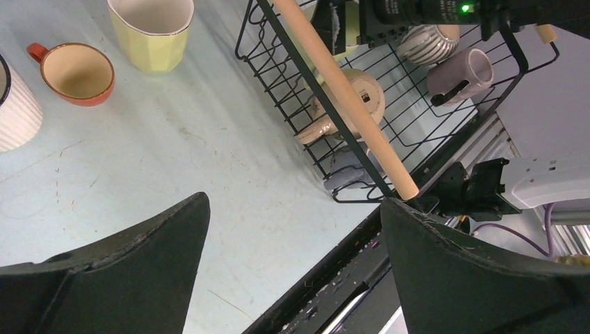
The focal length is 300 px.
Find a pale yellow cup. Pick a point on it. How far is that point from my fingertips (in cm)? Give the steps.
Where the fingertips would meet: at (293, 203), depth ≈ 14.9 cm
Pale yellow cup: at (150, 21), depth ≈ 36.7 cm
Ahead = object depth − fingertip depth = 36.7 − 14.9 = 21.8 cm
Right of the fingertips ≈ -17.9 cm
Down from the fingertips ≈ -20.0 cm
Total distance = √(ahead² + right² + down²) = √(21.8² + (-17.9)² + (-20.0)²) = 34.6 cm
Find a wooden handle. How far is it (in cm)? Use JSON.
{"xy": [302, 28], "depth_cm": 27.7}
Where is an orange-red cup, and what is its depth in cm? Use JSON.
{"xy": [76, 66], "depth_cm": 34.0}
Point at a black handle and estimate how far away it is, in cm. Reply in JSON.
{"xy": [439, 99], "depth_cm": 56.3}
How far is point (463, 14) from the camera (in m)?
0.25
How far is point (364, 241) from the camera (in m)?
0.50
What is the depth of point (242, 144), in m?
0.44
